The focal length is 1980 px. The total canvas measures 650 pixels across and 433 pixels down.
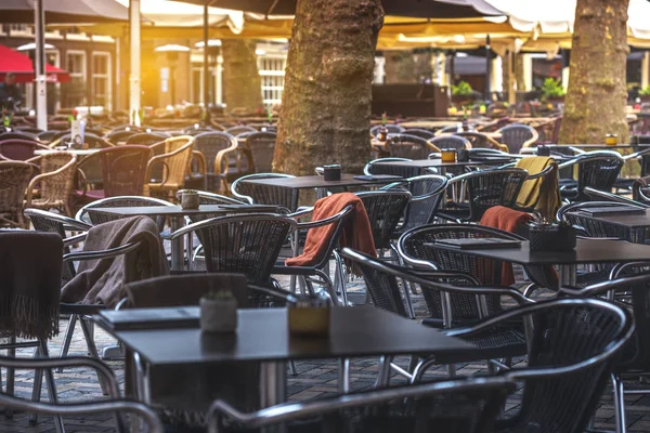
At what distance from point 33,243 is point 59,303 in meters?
0.26

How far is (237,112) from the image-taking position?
108 ft

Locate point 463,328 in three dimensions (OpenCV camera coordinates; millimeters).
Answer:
(372, 302, 5325)

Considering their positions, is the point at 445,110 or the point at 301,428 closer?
the point at 301,428

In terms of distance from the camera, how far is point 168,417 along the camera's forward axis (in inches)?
185

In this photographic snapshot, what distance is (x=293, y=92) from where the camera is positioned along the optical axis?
13.7 m

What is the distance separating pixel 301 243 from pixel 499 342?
4.56m

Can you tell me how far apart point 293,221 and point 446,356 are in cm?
218

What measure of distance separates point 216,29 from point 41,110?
917cm

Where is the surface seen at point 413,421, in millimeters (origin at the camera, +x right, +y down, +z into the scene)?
(170, 395, 3809)

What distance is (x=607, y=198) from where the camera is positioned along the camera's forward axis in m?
10.4

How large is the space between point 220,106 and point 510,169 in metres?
21.8

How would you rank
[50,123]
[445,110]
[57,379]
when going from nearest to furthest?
[57,379] → [50,123] → [445,110]

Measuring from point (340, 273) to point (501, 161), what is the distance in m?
4.96

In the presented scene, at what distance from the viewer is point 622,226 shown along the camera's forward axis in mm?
8115

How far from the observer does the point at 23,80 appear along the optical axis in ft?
129

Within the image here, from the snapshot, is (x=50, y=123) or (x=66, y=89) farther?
(x=66, y=89)

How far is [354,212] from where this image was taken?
28.5 ft

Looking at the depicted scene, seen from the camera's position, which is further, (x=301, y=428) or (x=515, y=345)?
(x=515, y=345)

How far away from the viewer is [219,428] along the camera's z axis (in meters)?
3.61

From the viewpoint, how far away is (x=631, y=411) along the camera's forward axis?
7260 millimetres

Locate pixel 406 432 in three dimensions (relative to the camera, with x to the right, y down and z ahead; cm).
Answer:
(16, 42, 381)

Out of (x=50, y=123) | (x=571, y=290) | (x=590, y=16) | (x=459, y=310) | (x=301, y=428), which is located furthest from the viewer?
(x=50, y=123)
